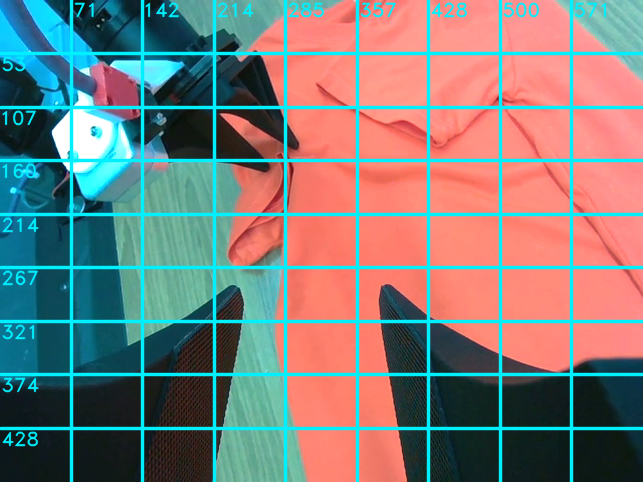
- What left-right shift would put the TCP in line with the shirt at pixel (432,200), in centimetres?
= 9.8 right
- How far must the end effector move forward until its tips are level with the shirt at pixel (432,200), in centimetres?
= 16.2
